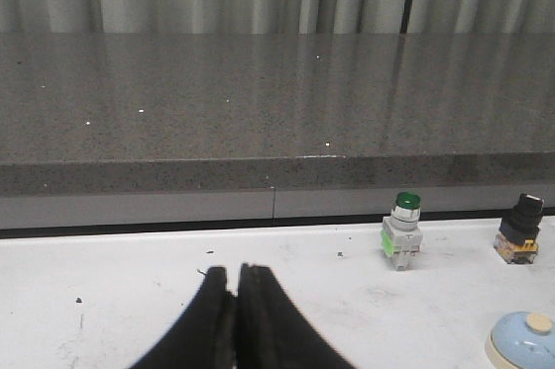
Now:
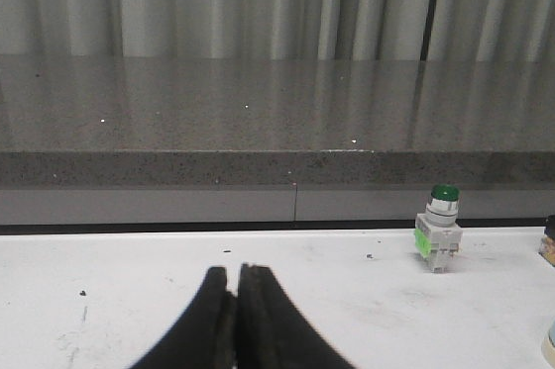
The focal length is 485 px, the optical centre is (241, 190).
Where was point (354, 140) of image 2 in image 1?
[328, 144]
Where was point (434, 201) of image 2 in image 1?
[398, 208]
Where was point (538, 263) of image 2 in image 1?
[491, 258]
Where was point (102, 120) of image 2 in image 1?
[87, 122]
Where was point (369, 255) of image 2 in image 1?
[339, 253]
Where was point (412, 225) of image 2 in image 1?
[380, 220]
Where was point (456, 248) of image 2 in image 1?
[417, 249]
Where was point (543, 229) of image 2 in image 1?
[499, 221]
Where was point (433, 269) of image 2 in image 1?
[397, 267]
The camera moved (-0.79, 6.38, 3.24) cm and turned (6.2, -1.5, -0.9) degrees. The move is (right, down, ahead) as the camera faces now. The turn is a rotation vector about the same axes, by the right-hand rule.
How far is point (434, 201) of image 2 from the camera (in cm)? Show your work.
In image 1: (398, 208)
Lens distortion: small
Without the rotation = (398, 208) rotated by (-6.2, 1.5, 0.9) degrees = (413, 264)
Shift in y = 264 - 201 = 63 px
Pixels from centre = 264 - 190 = 74 px
Depth = (focal length * move down - pixels from centre * move ahead) / shift = (485 * 6.38 - 74 * 3.24) / 63 = (3094.3 - 239.76) / 63 = 2854.54 / 63 = 45.3 cm
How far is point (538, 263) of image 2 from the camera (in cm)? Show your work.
In image 1: (491, 258)
Lens distortion: small
Without the rotation = (491, 258) rotated by (-6.2, 1.5, 0.9) degrees = (512, 318)
Shift in y = 318 - 263 = 55 px
Pixels from centre = 318 - 190 = 128 px
Depth = (focal length * move down - pixels from centre * move ahead) / shift = (485 * 6.38 - 128 * 3.24) / 55 = (3094.3 - 414.72) / 55 = 2679.58 / 55 = 48.7 cm
